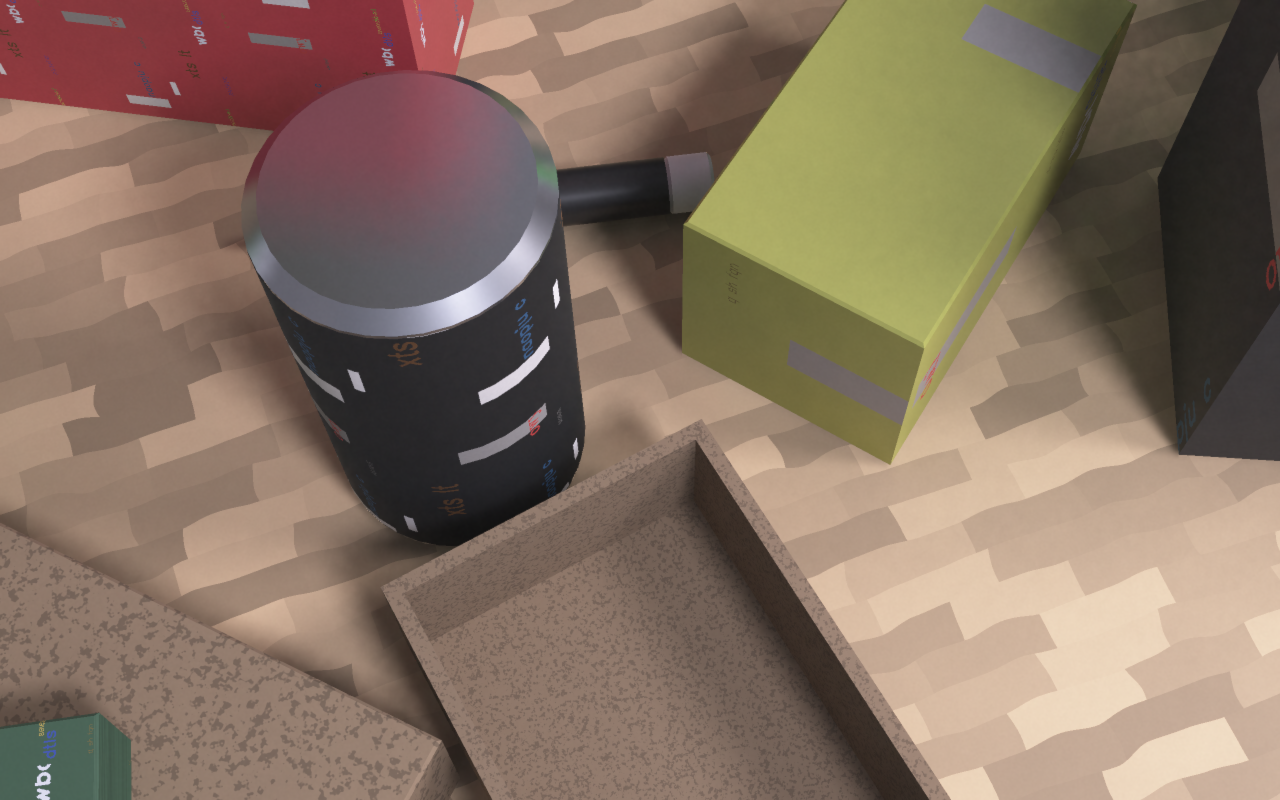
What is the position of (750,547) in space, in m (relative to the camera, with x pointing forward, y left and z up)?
(0.396, -0.027, -0.036)

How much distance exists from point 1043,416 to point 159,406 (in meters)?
0.243

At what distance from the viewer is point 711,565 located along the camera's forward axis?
42.1 cm

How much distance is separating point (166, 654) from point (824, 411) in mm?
178

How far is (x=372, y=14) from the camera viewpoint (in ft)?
1.414

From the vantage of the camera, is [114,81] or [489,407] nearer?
[489,407]

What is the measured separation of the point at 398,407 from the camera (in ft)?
1.148

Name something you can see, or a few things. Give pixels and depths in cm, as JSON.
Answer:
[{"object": "can", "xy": [424, 296], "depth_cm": 32.1}]

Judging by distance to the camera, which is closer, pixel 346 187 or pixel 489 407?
pixel 346 187

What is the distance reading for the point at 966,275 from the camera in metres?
0.384

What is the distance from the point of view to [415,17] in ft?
1.441

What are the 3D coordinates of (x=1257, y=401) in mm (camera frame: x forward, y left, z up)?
(405, -154, 0)

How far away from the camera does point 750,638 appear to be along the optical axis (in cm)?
41.2

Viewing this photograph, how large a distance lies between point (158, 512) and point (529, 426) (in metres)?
0.119

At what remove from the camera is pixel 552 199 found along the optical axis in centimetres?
33.4

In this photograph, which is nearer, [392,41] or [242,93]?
[392,41]

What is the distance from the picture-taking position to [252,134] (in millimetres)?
489

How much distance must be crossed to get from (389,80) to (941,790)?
7.69 inches
